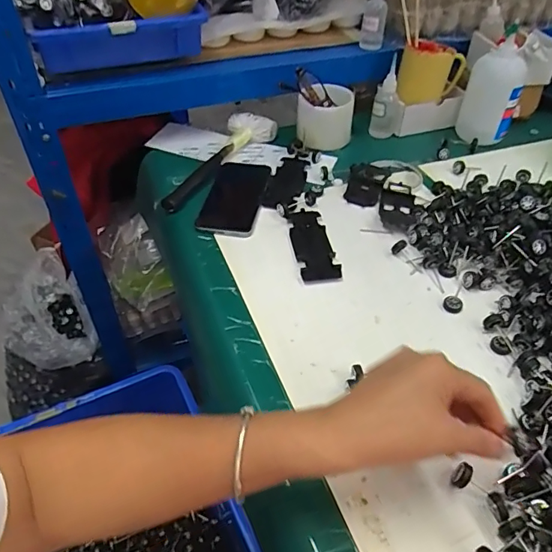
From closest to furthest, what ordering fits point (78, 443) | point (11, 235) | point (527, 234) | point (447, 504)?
point (78, 443) → point (447, 504) → point (527, 234) → point (11, 235)

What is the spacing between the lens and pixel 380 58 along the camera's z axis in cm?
80.4

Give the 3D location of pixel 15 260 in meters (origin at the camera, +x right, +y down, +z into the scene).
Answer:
(-0.957, -0.059, 1.742)

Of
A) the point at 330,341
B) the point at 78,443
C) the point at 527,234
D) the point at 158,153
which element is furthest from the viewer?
the point at 158,153

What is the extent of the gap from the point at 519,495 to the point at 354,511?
12.7 cm

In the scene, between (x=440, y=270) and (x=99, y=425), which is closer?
(x=99, y=425)

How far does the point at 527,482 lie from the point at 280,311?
0.267m

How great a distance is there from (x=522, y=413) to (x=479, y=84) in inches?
21.31

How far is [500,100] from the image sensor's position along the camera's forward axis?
2.410ft

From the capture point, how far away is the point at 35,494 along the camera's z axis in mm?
290

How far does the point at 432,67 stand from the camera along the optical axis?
0.759m

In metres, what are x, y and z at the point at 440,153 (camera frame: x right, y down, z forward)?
(0.259, -0.193, 0.747)

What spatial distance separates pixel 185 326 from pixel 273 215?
1.711 ft

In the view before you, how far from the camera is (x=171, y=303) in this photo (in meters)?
1.007

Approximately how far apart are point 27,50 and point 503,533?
74.9 cm

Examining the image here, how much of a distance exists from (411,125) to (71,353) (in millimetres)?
882

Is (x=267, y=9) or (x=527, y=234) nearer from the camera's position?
(x=527, y=234)

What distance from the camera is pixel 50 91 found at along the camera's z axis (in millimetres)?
660

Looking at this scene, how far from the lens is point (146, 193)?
2.797 ft

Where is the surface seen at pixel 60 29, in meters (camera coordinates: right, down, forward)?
(-0.285, -0.327, 0.628)

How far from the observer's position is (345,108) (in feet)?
2.393

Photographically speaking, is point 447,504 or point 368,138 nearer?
point 447,504

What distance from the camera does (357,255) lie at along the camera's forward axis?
1.878 ft
